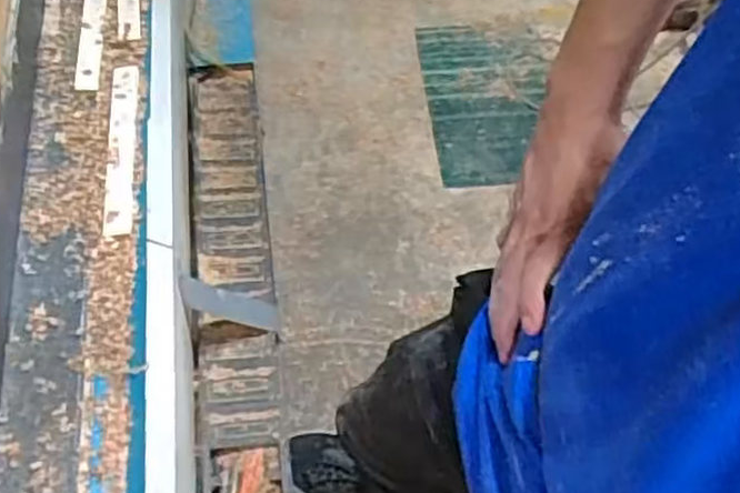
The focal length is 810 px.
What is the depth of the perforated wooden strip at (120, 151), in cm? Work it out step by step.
Edges: (124, 66), (118, 236)
True size: about 16.7 cm
Apparent size = sqrt((124 - 118)^2 + (236 - 66)^2) = 170 px
Distance from the camera = focal length * true size / apparent size = 810 * 16.7 / 170 = 79.6 cm
